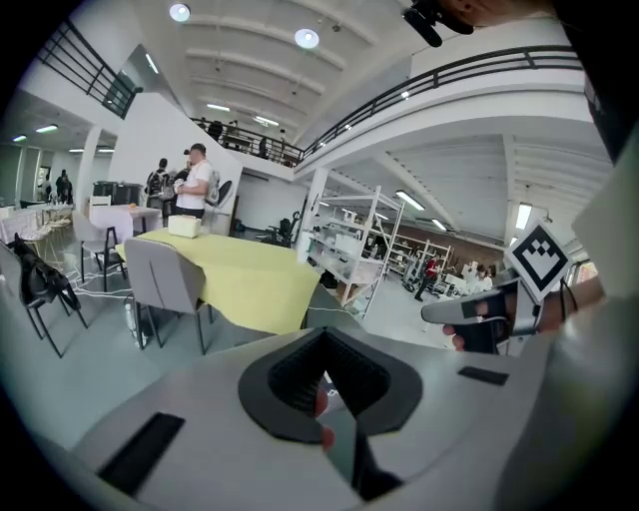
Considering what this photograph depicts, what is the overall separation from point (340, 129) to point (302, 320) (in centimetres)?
436.0

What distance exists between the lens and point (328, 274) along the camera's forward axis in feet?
9.68

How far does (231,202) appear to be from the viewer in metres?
3.36

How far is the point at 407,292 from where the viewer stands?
173.57 inches

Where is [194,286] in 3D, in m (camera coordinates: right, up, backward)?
(-0.623, -0.169, -0.597)

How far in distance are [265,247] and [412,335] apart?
2659 millimetres

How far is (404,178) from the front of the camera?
264.7cm

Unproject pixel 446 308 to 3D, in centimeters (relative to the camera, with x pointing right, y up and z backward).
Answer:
(14.7, -6.7, -14.2)

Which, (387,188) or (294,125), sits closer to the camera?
(387,188)

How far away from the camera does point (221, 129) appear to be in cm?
388.2

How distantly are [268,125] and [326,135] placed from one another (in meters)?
5.13

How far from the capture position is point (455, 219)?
4.04 m

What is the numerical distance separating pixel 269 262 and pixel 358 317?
2.03 meters

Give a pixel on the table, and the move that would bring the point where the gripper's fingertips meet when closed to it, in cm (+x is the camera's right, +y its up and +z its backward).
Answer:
(240, 279), offset (-41.2, -8.3, -57.5)

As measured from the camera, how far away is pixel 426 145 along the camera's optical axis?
1691 mm

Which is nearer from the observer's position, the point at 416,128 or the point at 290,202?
the point at 416,128

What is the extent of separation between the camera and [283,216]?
674.6 cm

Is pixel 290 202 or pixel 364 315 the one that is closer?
pixel 364 315
